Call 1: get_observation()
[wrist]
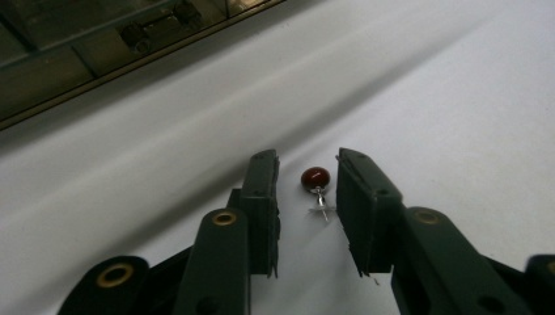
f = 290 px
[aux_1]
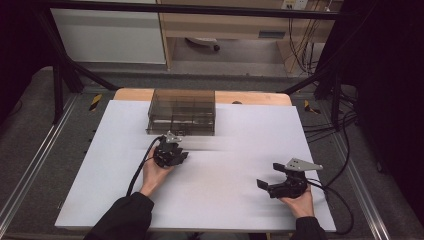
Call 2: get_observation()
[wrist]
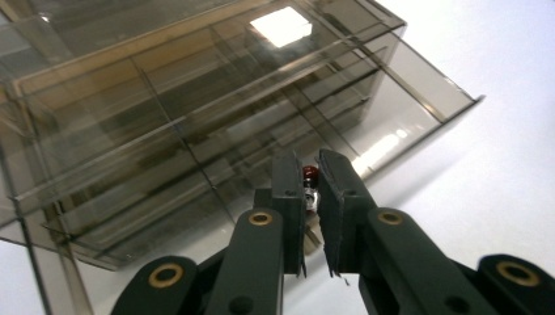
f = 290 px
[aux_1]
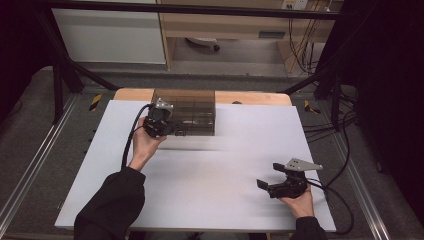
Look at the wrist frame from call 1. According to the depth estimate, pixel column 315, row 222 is 11.1 cm from the camera.
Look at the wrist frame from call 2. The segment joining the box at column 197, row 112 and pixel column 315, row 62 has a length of 6.9 cm.
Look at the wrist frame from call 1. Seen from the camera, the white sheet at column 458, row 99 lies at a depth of 14.0 cm.
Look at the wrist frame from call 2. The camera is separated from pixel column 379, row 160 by 24.8 cm.
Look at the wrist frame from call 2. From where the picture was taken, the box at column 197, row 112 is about 13.9 cm away.
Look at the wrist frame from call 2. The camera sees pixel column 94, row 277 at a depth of 19.8 cm.
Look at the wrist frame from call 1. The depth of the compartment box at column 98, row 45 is 12.1 cm.
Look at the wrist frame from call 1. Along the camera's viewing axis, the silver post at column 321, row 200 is 11.4 cm out.
